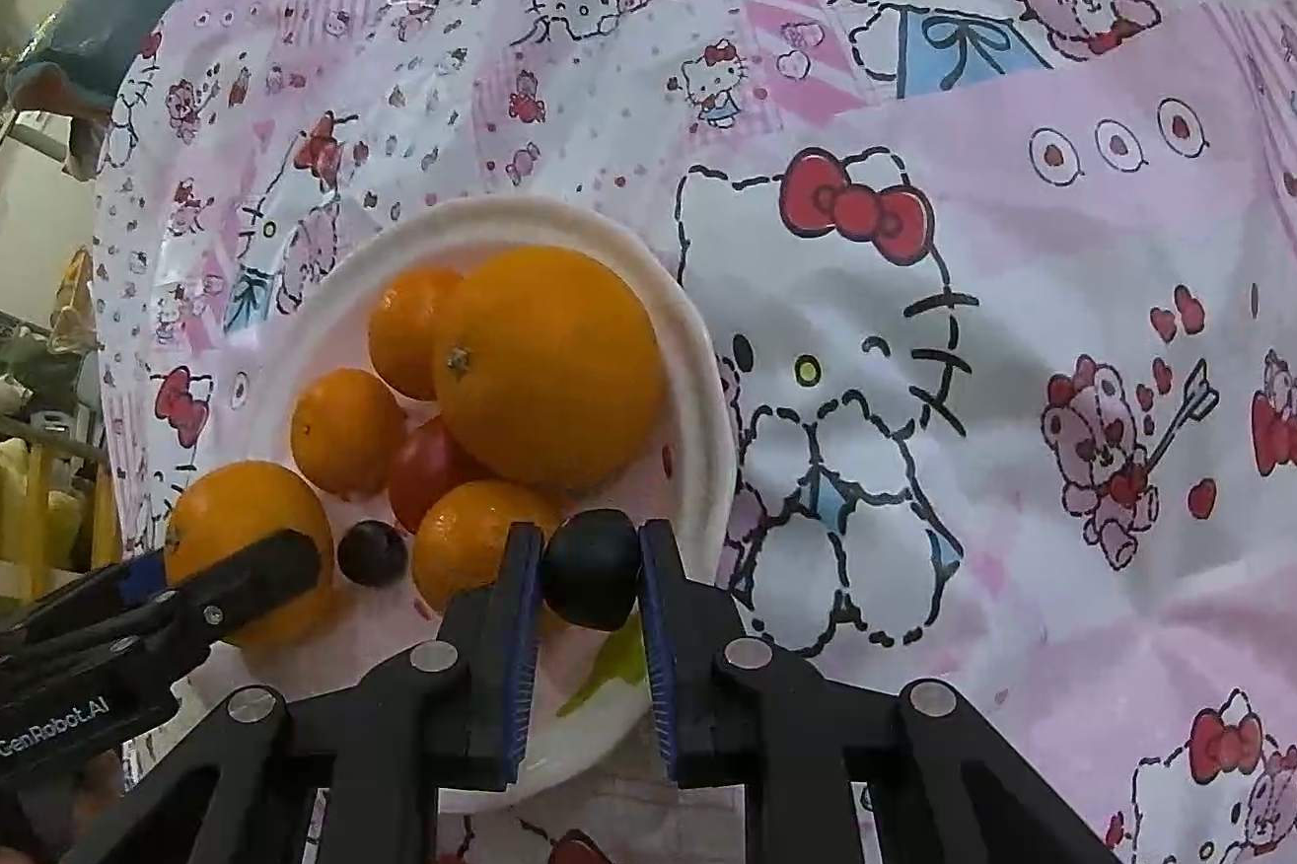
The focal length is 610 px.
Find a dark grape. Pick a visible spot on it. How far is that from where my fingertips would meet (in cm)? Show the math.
Where the fingertips would meet: pixel (594, 556), depth ≈ 12.9 cm
Dark grape: pixel (586, 568), depth ≈ 11.1 cm
Ahead = object depth − fingertip depth = 11.1 − 12.9 = -1.8 cm
Right of the fingertips ≈ -0.2 cm
Down from the fingertips ≈ -0.3 cm
Total distance = √(ahead² + right² + down²) = √((-1.8)² + (-0.2)² + (-0.3)²) = 1.8 cm
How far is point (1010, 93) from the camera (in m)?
0.13
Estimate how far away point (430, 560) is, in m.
0.15
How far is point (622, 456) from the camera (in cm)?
15.4
